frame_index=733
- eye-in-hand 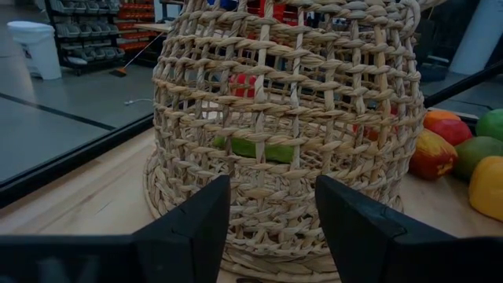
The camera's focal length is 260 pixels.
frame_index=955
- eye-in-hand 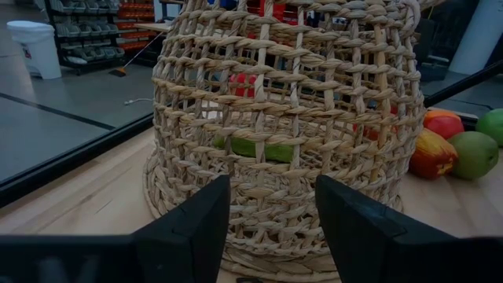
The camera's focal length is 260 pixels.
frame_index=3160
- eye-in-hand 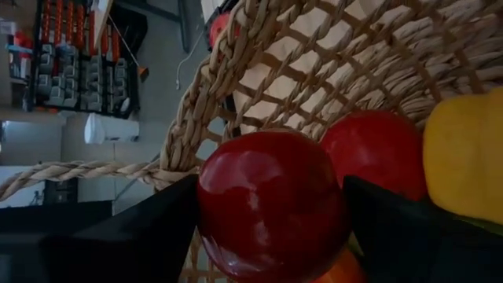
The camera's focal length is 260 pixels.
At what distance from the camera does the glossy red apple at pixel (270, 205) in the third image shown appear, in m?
0.08 m

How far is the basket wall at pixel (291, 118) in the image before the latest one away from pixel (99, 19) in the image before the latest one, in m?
4.74 m

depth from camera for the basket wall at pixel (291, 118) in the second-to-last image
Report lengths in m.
0.20 m

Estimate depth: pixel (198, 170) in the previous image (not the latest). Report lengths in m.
0.22 m

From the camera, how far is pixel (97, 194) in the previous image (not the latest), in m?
0.32 m

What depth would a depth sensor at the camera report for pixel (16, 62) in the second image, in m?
3.64 m

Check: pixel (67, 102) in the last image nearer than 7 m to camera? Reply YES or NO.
YES

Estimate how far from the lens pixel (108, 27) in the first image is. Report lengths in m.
3.90 m

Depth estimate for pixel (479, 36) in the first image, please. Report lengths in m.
3.80 m

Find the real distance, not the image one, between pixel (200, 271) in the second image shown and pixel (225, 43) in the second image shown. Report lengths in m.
0.18 m

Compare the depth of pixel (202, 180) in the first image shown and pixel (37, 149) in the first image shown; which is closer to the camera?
pixel (202, 180) in the first image shown

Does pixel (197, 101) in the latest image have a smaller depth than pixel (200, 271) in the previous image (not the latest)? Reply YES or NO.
NO

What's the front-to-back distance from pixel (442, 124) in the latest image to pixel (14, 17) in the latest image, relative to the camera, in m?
3.67 m

